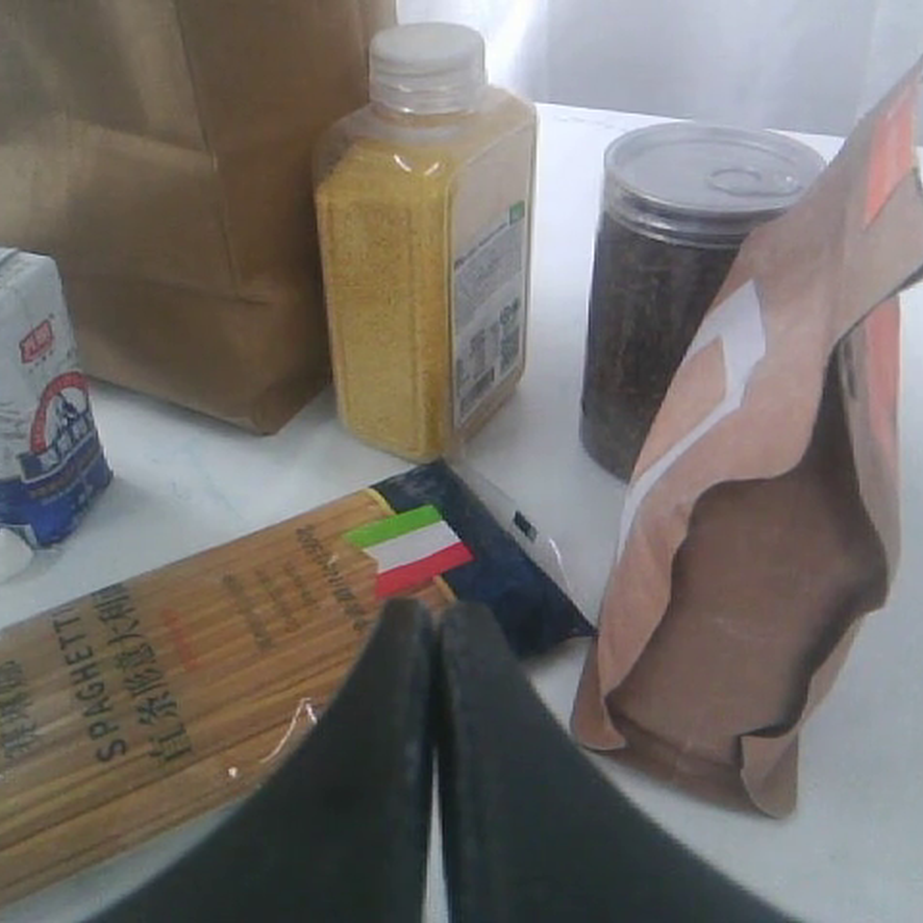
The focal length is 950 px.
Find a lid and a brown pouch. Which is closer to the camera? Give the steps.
Lid: at (425, 66), depth ≈ 31.2 cm
Brown pouch: at (760, 523), depth ≈ 22.0 cm
Depths: 22.0 < 31.2
Closer: brown pouch
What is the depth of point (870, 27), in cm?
68.9
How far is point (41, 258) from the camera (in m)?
0.318
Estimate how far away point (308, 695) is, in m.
0.271
